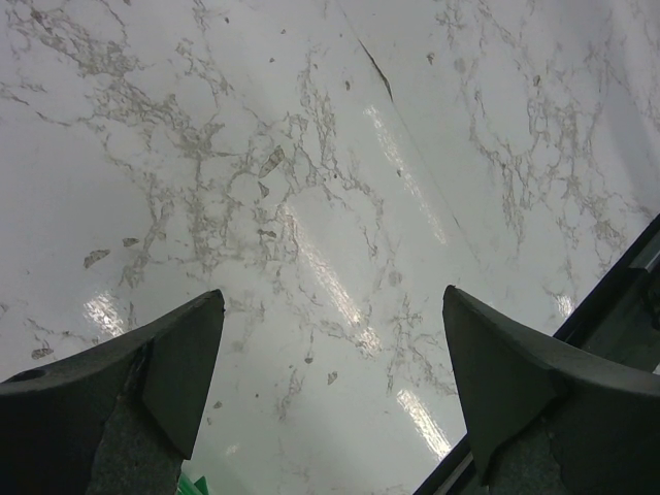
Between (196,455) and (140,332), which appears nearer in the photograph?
(140,332)

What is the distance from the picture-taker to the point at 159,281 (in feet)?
0.85

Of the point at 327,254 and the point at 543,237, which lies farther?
the point at 543,237

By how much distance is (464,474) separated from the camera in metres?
0.38

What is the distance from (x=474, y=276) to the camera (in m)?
0.37

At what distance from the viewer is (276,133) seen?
0.939 feet

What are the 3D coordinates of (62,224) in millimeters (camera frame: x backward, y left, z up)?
(-235, 160, 14)

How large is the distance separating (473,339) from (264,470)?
0.792ft

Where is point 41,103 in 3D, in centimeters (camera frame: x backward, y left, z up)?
(-22.8, 16.8, 8.3)

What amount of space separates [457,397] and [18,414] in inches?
14.42

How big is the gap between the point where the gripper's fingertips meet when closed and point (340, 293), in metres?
0.16

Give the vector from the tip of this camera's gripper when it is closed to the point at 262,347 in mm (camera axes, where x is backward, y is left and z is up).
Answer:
(-139, 50, -51)

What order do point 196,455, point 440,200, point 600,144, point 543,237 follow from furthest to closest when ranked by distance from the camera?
point 600,144
point 543,237
point 440,200
point 196,455

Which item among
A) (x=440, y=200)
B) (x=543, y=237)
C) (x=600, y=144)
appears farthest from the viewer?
(x=600, y=144)

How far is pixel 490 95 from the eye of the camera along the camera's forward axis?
36.7 centimetres

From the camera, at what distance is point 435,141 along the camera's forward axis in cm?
34.3

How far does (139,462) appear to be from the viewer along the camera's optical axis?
8.5 centimetres

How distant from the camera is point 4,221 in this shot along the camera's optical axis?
8.79 inches

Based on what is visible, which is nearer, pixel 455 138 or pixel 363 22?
pixel 363 22

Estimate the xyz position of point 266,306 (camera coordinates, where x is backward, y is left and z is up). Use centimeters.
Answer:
(-28.8, 4.9, -4.1)

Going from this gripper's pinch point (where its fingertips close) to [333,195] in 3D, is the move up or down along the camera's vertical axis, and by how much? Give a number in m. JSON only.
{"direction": "up", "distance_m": 0.059}

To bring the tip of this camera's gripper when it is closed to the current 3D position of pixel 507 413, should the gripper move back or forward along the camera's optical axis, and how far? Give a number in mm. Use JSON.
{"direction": "back", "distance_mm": 57}

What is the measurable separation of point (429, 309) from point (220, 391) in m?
0.18

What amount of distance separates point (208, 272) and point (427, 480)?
0.27 metres

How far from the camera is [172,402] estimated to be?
0.334 feet

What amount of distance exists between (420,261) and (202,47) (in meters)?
0.23

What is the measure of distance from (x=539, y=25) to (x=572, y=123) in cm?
10.3
